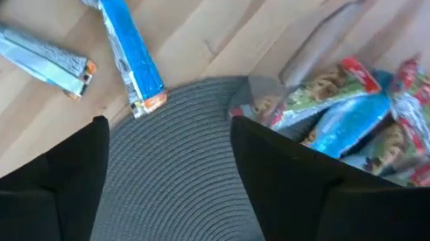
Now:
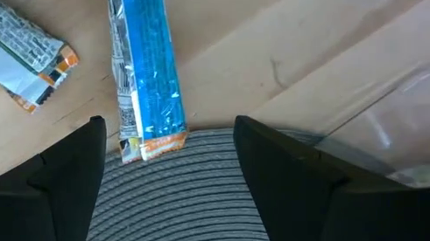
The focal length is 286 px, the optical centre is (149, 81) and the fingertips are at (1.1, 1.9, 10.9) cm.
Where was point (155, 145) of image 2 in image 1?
[151, 103]
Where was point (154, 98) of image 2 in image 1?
[142, 75]
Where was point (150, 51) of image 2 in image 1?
[133, 49]
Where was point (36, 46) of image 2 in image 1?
[73, 62]
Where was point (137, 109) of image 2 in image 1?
[134, 83]
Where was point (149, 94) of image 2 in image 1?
[139, 73]
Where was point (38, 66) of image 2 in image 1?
[77, 73]
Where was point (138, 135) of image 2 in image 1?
[139, 98]
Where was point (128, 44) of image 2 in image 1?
[121, 49]
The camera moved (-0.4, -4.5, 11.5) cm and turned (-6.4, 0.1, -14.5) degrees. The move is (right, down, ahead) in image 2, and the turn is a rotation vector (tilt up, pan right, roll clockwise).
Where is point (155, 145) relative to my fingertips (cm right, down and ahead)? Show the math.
In image 1: (151, 103)
Lens distortion: small
With the camera's turn undone = (151, 103) rotated by (6.4, -0.1, 14.5) degrees = (149, 71)
Shift in y = 71 - 145 = -74 px
Pixels from centre = 71 - 81 = -10 px
Depth = (focal length * move down - pixels from centre * move ahead) / shift = (286 * (-4.5) - (-10) * 11.5) / (-74) = (-1287 - (-115)) / (-74) = -1172 / (-74) = 15.8 cm
Right of the camera = (x - centre x) * depth / focal length = (155 - 149) * 15.8 / 286 = 0.3 cm
Down from the camera = (y - centre y) * depth / focal length = (145 - 81) * 15.8 / 286 = 3.5 cm
From the fingertips = (right, down, depth) - fingertips = (0.3, 3.5, 15.8) - (1.1, 1.9, 10.9) = (-0.8, 1.6, 4.9) cm
Between the fingers? no
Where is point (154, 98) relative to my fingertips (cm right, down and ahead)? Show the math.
In image 1: (142, 75)
Lens distortion: small
With the camera's turn undone = (142, 75) rotated by (6.4, -0.1, 14.5) degrees = (147, 42)
Shift in y = 42 - 98 = -56 px
Pixels from centre = 42 - 81 = -39 px
Depth = (focal length * move down - pixels from centre * move ahead) / shift = (286 * (-4.5) - (-39) * 11.5) / (-56) = (-1287 - (-448.5)) / (-56) = -838.5 / (-56) = 15.0 cm
Right of the camera = (x - centre x) * depth / focal length = (154 - 149) * 15.0 / 286 = 0.3 cm
Down from the camera = (y - centre y) * depth / focal length = (98 - 81) * 15.0 / 286 = 0.9 cm
From the fingertips = (right, down, depth) - fingertips = (0.3, 0.9, 15.0) - (1.1, 1.9, 10.9) = (-0.8, -1.0, 4.1) cm
Between the fingers? no
